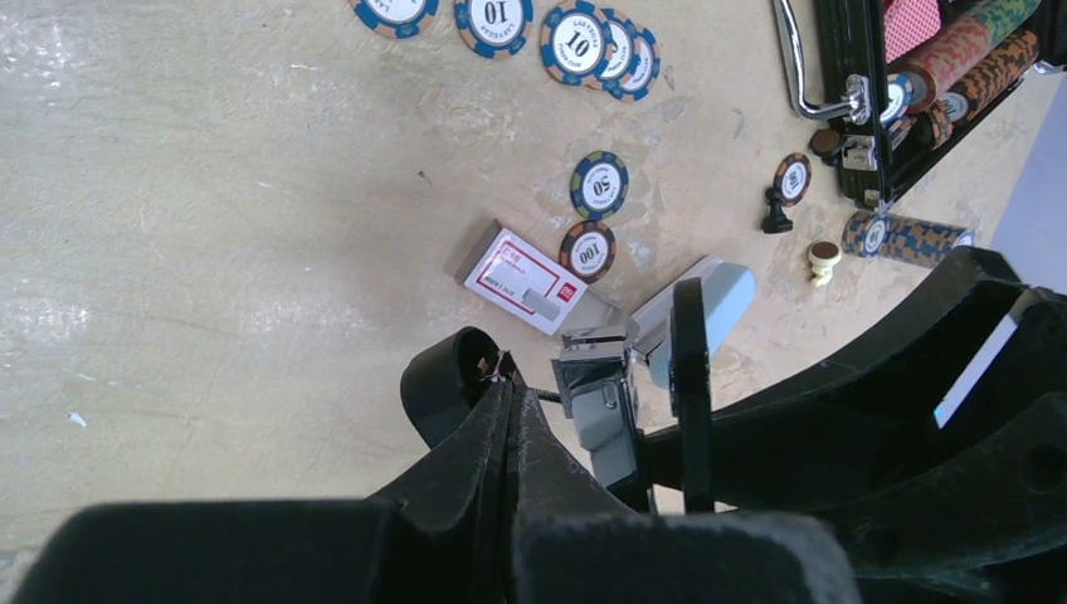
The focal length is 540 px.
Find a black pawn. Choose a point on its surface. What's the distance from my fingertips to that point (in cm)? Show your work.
Where the fingertips would meet: at (512, 395), depth ≈ 14.8 cm
Black pawn: at (775, 225), depth ≈ 38.8 cm
Ahead = object depth - fingertip depth = 38.8 - 14.8 = 24.0 cm
Right of the fingertips ≈ 17.6 cm
Down from the fingertips ≈ -8.3 cm
Total distance = sqrt(ahead^2 + right^2 + down^2) = sqrt(24.0^2 + 17.6^2 + (-8.3)^2) = 30.9 cm
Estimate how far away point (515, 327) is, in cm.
32.1
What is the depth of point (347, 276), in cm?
26.0
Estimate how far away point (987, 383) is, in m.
0.13
